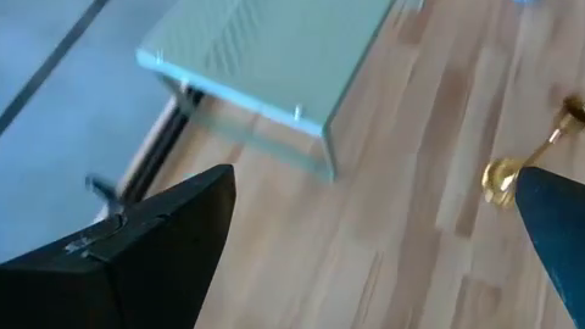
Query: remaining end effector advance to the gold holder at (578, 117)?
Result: 0.203 metres
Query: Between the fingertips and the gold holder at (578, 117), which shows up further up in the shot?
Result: the gold holder at (578, 117)
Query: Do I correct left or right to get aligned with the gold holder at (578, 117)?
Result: right
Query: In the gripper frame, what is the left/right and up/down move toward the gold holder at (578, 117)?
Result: 0.180 metres right, 0.048 metres down
